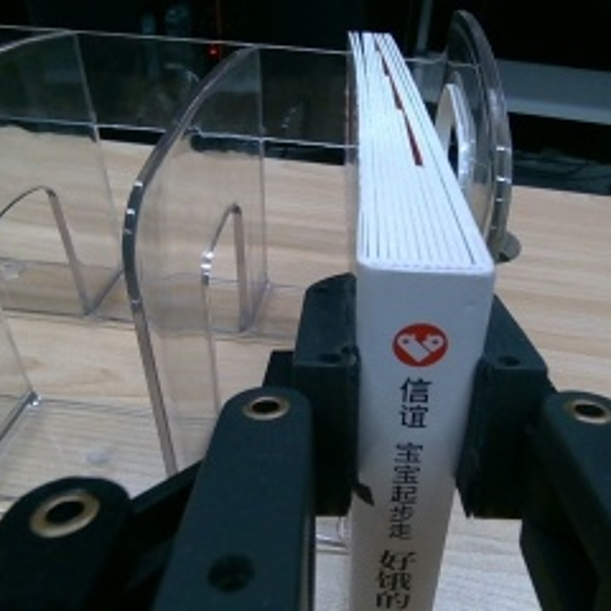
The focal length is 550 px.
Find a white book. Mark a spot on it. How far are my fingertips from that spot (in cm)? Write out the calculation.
Where the fingertips would meet: pixel (393, 347), depth ≈ 11.2 cm
White book: pixel (423, 263), depth ≈ 7.3 cm
Forward = object depth - fingertip depth = 7.3 - 11.2 = -3.9 cm
Right of the fingertips ≈ 0.1 cm
Down from the fingertips ≈ -1.4 cm
Distance = sqrt(forward^2 + right^2 + down^2) = sqrt((-3.9)^2 + 0.1^2 + (-1.4)^2) = 4.1 cm
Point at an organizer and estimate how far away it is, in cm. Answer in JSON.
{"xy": [34, 245], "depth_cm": 31.8}
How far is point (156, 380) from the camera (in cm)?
14.5
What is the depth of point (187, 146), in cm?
15.1
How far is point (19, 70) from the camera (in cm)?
19.6
